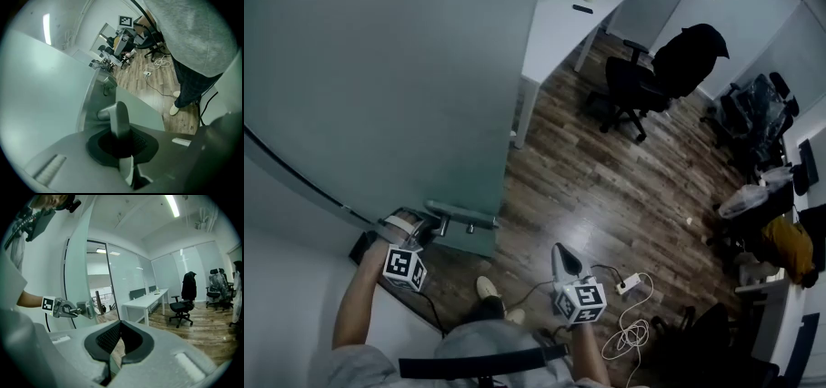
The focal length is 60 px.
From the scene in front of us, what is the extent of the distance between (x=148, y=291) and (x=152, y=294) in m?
0.423

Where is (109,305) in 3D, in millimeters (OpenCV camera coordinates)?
(-748, 844, 3200)

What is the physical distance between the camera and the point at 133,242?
188.6 centimetres

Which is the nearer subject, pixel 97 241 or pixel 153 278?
pixel 97 241

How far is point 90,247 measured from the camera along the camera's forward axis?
82.88 inches

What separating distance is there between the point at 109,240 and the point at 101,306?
2.760 metres

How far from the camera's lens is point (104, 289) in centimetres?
334.1

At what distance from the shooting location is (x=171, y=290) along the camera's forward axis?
2.067 metres

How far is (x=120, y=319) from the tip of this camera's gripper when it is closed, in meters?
1.235

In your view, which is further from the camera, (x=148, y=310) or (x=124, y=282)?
(x=148, y=310)

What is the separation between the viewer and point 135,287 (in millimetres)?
1597

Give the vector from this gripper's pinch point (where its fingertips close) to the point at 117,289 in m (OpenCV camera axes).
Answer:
(-0.101, -0.090, 1.120)

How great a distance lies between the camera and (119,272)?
1.316 meters

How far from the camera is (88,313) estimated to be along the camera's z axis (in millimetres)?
210

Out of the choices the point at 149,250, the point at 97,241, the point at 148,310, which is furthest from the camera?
the point at 149,250

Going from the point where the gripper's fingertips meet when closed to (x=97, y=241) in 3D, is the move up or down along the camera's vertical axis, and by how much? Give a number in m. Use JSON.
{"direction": "up", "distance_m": 1.179}

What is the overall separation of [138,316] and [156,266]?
247.7cm

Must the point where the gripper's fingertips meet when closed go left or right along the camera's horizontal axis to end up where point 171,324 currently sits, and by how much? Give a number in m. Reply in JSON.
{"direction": "right", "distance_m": 1.183}

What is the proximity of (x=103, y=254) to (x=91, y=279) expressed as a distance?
62.94 inches

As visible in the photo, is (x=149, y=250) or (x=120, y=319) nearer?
(x=120, y=319)

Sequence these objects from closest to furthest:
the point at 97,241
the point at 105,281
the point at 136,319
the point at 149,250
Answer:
the point at 97,241 < the point at 136,319 < the point at 149,250 < the point at 105,281

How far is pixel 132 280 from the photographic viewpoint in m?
1.542

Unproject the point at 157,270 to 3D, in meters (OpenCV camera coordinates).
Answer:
(1.735, -1.028, 2.433)

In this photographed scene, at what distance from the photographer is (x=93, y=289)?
300.8 cm

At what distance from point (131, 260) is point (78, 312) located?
1809 mm

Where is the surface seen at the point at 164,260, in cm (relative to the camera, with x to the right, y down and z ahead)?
(197.1, -143.2, 204.9)

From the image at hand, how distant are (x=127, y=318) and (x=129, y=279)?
100.2cm
